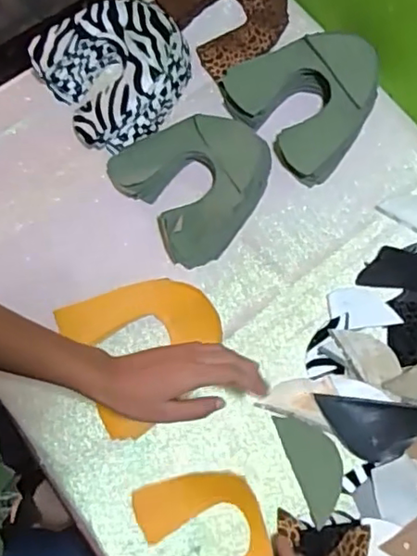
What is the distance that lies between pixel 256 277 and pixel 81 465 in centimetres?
28.1

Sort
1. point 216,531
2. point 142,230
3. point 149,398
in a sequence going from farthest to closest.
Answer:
point 142,230
point 216,531
point 149,398

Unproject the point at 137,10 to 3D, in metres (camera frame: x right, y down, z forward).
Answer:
(-0.086, -0.323, 0.691)

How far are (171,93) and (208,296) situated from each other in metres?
0.257

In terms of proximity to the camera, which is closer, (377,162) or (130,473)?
(130,473)

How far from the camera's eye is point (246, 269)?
69.9 cm

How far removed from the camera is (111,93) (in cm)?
68.7

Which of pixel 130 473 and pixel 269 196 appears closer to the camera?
pixel 130 473

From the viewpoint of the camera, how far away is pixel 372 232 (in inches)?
28.49

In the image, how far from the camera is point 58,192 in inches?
28.04

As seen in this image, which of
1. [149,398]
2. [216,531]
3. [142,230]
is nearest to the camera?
[149,398]

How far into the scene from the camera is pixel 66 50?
27.04 inches

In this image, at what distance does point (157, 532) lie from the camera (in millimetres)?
626

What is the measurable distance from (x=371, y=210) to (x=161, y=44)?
32.4 centimetres

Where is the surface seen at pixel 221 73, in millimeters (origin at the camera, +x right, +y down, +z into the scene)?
(17, -261, 741)

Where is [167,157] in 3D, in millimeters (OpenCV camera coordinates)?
(-49, -144, 695)

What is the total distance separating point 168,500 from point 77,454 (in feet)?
0.348

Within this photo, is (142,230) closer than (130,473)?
No

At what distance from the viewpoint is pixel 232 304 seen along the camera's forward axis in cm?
69.1

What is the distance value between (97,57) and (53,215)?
20.5cm

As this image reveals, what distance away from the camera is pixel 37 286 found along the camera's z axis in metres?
0.674

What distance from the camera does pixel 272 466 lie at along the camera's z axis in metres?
0.649

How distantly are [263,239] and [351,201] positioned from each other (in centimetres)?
12.0
